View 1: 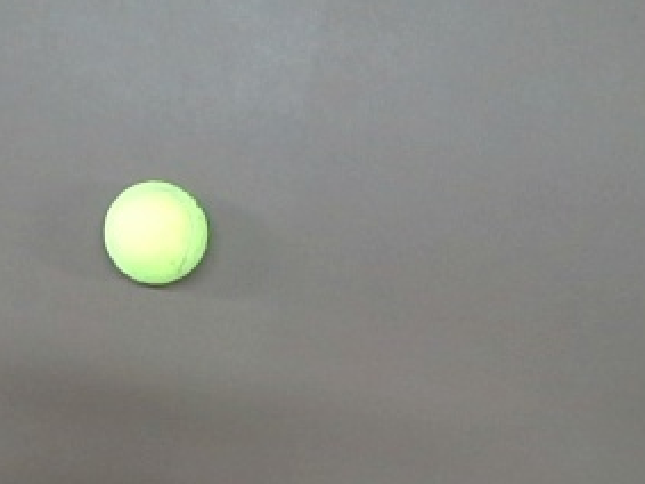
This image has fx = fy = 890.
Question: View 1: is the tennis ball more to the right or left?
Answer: left

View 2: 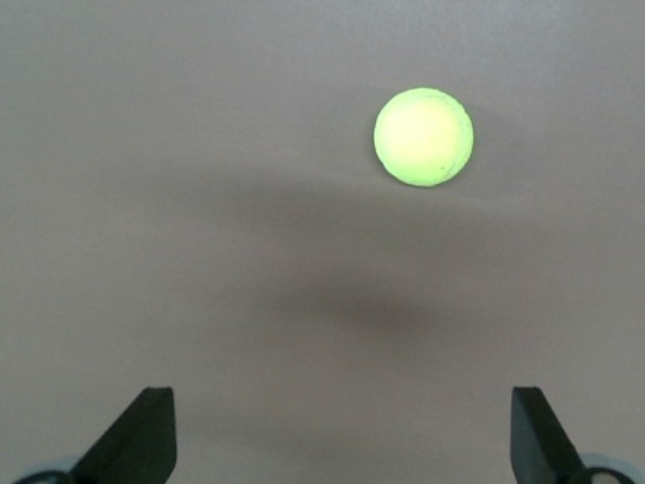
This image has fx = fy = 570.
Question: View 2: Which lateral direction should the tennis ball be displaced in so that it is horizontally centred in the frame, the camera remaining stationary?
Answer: left

